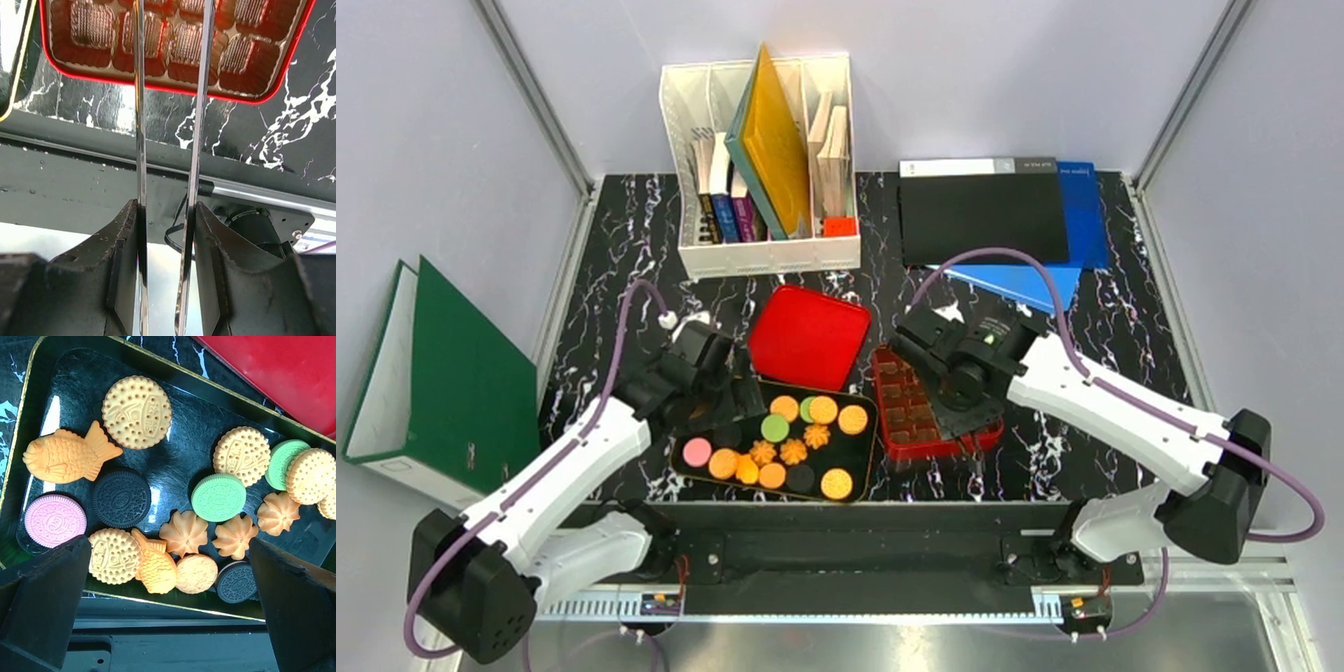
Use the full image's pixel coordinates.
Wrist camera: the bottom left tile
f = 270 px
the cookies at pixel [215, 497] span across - 4 centimeters
